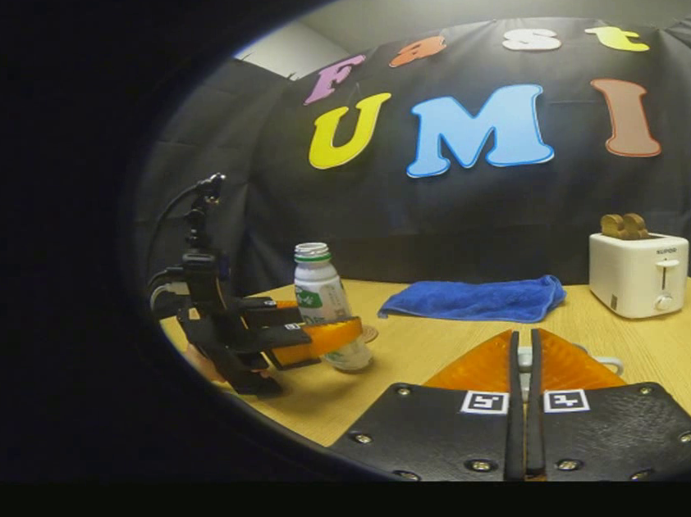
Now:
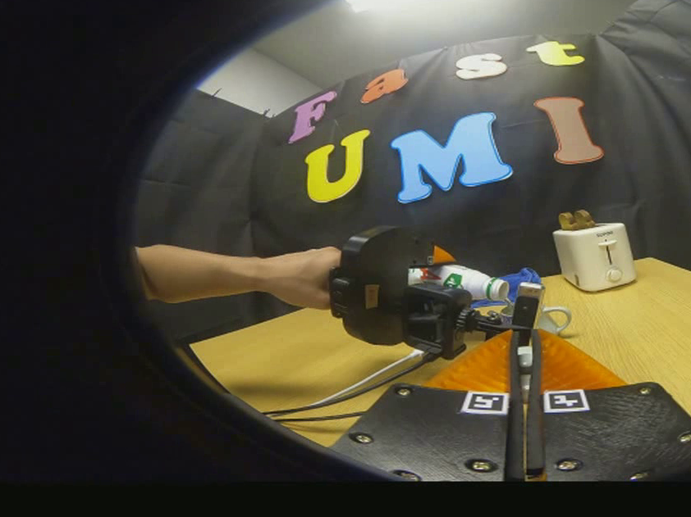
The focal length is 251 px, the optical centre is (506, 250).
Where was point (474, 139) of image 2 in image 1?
[513, 113]
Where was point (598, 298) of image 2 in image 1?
[637, 328]
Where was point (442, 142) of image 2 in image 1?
[473, 112]
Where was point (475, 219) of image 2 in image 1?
[499, 207]
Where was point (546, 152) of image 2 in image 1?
[595, 138]
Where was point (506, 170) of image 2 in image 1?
[546, 152]
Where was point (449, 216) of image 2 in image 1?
[465, 199]
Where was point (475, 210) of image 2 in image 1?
[498, 196]
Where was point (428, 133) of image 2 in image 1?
[459, 100]
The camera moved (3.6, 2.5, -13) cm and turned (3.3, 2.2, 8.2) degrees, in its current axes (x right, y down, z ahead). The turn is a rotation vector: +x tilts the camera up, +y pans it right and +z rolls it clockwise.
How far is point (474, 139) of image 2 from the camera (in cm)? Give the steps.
In image 1: (513, 113)
Lens distortion: too large to triangulate
Depth ≈ 63.5 cm
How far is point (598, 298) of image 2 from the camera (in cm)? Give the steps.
In image 1: (637, 328)
Lens distortion: too large to triangulate
Depth ≈ 45.4 cm
